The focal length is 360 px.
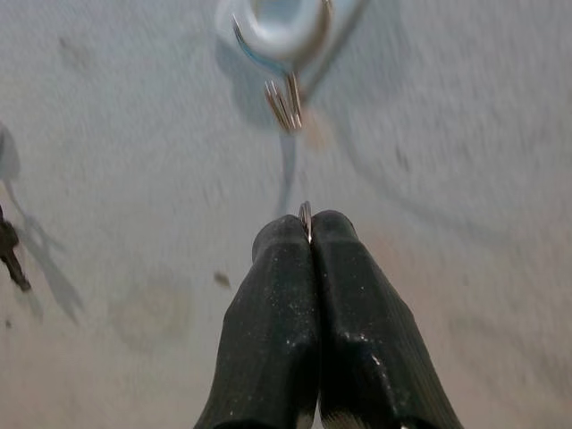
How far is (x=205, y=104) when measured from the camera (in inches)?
5.73

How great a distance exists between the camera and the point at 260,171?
14.3cm

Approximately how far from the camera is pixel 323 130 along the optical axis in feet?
0.409

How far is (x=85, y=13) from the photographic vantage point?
0.519 ft

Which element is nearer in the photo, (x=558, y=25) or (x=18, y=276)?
(x=558, y=25)

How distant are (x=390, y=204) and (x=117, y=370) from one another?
0.712ft

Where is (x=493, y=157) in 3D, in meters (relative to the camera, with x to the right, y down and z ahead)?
(0.061, -0.015, 0.103)

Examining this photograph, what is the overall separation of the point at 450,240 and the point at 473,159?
27 millimetres

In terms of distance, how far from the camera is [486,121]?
0.102 m

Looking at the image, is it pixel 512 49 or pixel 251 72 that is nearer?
pixel 512 49

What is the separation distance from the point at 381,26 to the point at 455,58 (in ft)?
0.078

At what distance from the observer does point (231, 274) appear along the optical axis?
0.167 meters

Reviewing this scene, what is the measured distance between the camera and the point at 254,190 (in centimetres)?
14.7

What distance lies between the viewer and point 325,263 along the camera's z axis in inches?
2.92

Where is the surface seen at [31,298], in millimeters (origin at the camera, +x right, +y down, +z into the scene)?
(-186, 65, 265)

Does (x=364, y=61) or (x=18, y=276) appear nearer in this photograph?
(x=364, y=61)

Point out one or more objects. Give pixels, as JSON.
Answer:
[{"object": "key ring", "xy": [305, 213]}]

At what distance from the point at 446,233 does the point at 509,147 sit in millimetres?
32
